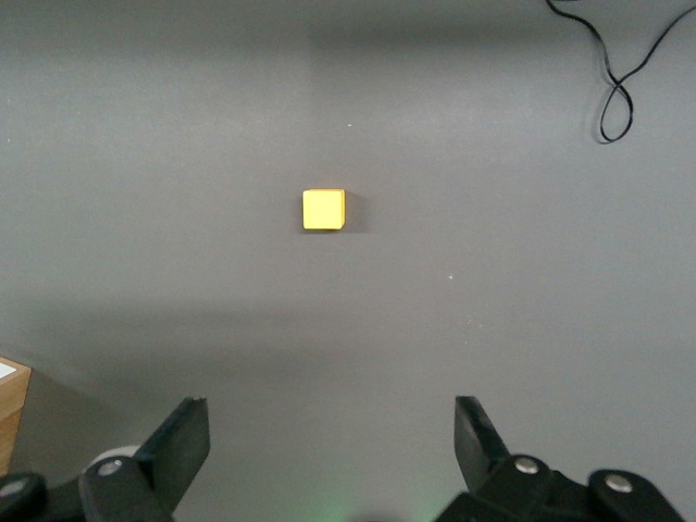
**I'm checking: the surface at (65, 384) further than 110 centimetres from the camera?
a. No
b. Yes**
a. No

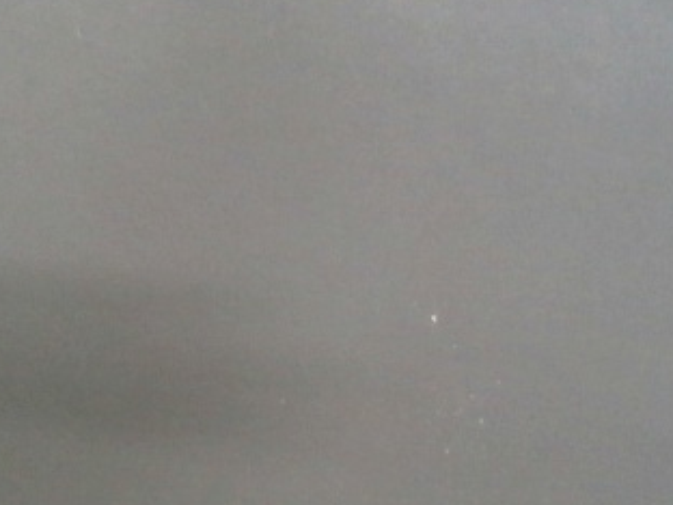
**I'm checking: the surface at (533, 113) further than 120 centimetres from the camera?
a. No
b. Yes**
a. No

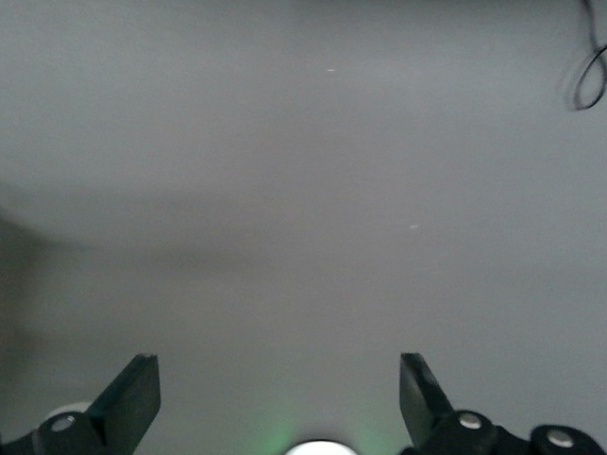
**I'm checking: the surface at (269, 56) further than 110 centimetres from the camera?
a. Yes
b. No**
b. No

